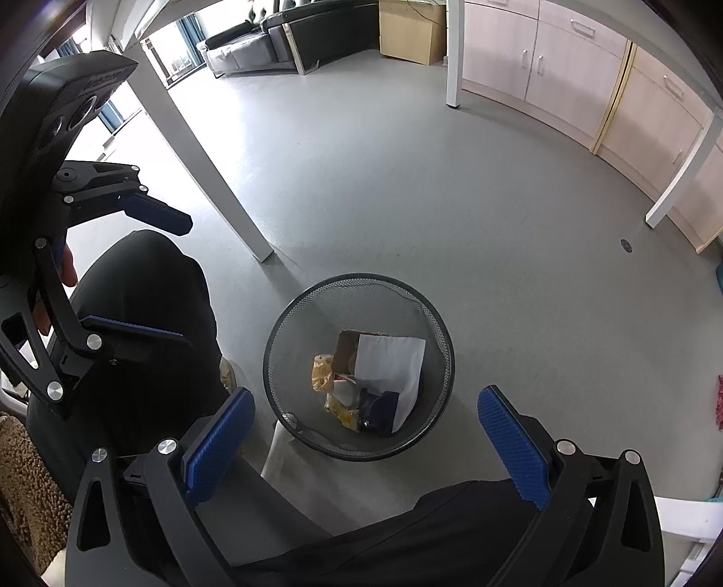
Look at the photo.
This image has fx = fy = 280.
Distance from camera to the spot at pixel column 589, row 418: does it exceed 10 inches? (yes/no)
yes

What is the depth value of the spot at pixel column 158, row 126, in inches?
12.2 inches.

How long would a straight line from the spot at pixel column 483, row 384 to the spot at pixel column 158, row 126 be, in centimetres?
It comes to 84.8 centimetres.

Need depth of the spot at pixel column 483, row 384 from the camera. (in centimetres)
About 57.9 centimetres.

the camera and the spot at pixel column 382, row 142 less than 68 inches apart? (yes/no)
yes

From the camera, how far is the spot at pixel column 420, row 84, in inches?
Looks like 42.7 inches.

